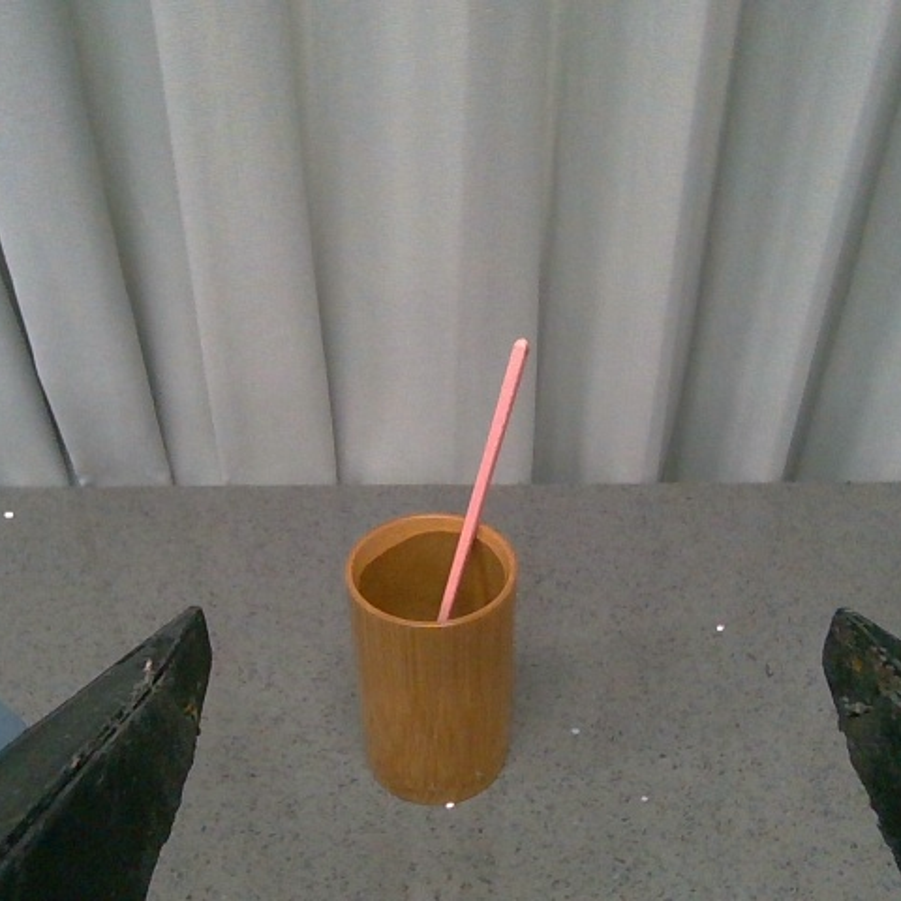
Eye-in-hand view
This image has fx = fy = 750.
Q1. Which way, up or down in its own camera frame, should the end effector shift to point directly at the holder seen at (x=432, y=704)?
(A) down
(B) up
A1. (A) down

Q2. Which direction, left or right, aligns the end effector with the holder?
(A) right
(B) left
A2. (B) left

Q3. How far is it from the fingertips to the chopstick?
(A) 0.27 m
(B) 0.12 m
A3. (A) 0.27 m

